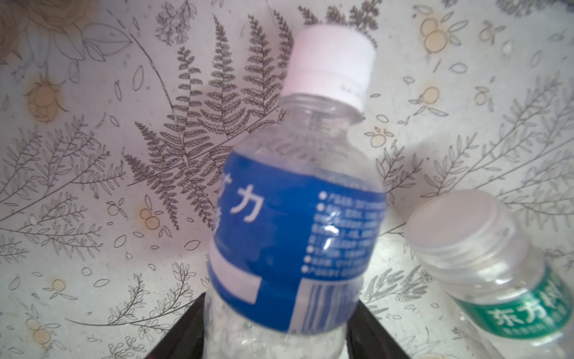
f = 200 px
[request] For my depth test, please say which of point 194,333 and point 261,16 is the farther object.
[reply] point 261,16
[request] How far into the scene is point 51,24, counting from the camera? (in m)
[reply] 0.104
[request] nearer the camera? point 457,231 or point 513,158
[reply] point 457,231
